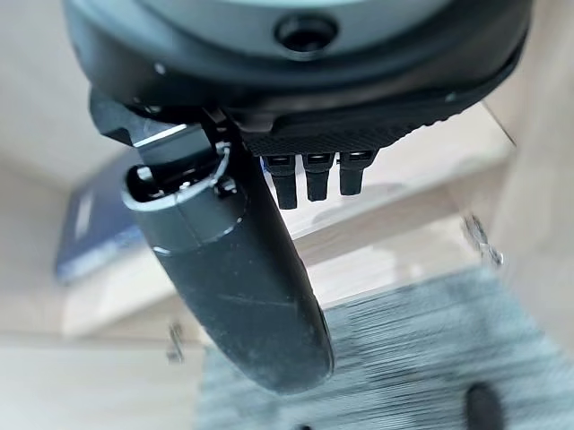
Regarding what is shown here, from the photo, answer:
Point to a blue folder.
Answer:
(89,229)

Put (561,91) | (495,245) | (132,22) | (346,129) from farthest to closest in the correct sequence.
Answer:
1. (495,245)
2. (561,91)
3. (346,129)
4. (132,22)

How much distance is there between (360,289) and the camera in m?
0.62

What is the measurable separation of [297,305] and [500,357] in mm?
634

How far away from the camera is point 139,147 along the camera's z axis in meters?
0.06

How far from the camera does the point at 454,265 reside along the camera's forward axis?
0.56 m

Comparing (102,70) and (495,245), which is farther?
(495,245)

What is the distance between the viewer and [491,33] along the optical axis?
42mm

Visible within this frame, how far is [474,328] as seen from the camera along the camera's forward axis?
543mm

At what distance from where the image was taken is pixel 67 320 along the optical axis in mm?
521

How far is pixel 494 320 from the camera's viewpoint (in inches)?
21.01

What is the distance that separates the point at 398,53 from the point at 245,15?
0.02 meters

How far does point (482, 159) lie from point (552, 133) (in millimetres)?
62

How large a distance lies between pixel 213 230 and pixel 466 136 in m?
0.27

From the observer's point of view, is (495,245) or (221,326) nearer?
(221,326)

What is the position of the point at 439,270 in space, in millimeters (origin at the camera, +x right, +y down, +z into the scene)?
(321, 99, 571)

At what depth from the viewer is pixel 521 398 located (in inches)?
18.89

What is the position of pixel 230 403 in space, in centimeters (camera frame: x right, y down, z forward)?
(-15.4, 49.2, 73.6)
